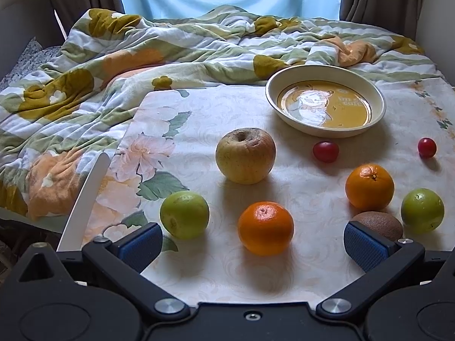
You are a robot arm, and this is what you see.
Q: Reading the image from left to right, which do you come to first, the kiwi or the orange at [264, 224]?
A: the orange
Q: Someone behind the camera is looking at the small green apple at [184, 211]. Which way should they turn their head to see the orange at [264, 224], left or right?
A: right
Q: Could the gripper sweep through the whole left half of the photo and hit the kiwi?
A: no
